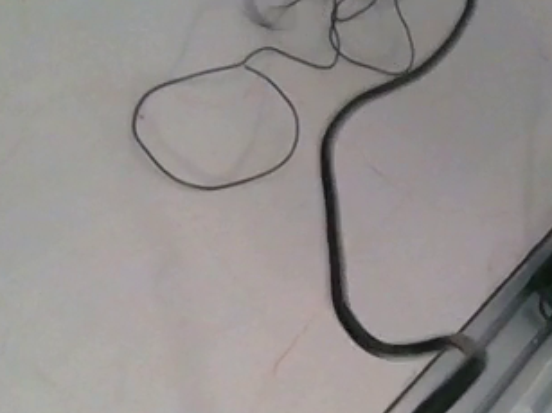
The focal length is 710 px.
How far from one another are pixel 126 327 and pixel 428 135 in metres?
0.276

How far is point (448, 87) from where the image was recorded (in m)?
0.574

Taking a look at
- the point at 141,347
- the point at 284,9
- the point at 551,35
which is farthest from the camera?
the point at 551,35

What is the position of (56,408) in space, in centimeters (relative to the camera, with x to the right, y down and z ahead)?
(-10.9, 10.2, 36.3)

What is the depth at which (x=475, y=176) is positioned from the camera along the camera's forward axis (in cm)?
54.0

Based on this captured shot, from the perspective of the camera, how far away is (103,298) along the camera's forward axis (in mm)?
398

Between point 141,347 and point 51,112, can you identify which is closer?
point 141,347

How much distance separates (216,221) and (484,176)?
0.225m

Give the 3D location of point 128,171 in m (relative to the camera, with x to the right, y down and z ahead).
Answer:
(-0.087, -0.020, 0.439)

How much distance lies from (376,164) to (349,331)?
13.2 centimetres

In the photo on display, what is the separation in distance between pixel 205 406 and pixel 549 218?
1.054 ft

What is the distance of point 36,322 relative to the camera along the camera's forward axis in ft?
1.247

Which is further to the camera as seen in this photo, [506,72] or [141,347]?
[506,72]

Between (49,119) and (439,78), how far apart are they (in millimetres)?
304

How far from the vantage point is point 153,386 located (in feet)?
1.260

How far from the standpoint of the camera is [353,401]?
41.9cm

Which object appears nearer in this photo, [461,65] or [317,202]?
[317,202]

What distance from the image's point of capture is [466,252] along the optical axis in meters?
0.503

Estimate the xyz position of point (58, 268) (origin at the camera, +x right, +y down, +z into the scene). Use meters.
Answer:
(-0.116, 0.034, 0.397)

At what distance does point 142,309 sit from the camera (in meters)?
0.402

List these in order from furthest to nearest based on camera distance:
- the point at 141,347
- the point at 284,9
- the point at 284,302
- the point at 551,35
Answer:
1. the point at 551,35
2. the point at 284,9
3. the point at 284,302
4. the point at 141,347

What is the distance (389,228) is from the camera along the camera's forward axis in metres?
0.488

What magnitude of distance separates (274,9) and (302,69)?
53 mm
